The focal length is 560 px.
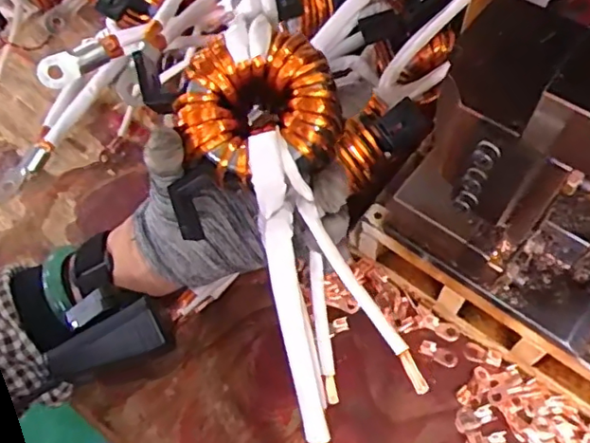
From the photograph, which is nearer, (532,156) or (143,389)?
(532,156)

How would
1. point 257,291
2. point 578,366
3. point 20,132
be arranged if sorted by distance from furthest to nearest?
point 20,132 → point 257,291 → point 578,366

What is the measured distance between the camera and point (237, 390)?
387 mm

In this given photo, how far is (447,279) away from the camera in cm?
35.8

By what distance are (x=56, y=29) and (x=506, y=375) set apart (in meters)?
0.524

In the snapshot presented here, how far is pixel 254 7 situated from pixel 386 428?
0.273 m

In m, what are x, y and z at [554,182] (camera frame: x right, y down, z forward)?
(0.111, -0.017, 0.239)

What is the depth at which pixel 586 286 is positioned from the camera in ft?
1.105

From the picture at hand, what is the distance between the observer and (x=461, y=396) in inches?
14.71

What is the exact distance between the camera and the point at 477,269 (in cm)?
33.5

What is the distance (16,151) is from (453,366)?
412 millimetres

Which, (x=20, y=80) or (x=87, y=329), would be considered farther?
(x=20, y=80)

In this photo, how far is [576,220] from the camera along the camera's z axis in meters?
0.320

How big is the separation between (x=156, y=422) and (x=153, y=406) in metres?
0.011

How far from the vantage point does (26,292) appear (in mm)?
367

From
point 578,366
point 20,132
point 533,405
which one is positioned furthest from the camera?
point 20,132

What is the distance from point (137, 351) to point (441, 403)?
0.199m

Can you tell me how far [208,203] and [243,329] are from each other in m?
0.120

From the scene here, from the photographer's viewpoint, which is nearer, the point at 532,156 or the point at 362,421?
the point at 532,156

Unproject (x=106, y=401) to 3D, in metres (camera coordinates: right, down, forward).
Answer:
(-0.129, 0.122, 0.387)

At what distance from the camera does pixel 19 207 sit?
1.549 ft

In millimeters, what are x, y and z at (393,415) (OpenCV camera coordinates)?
(65, 127, 375)

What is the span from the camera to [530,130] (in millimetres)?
225
